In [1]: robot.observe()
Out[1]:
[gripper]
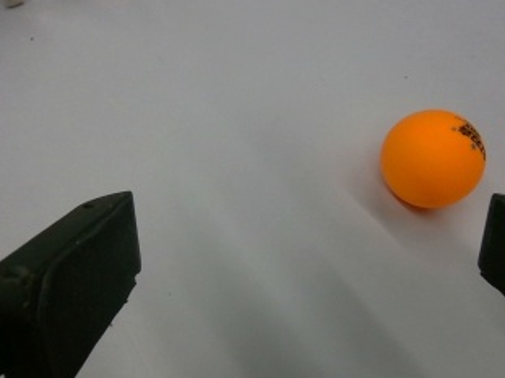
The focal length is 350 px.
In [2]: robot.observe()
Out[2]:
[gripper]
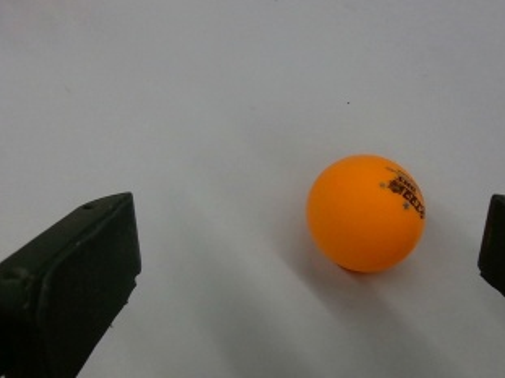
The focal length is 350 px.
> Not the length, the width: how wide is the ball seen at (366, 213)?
0.04 metres
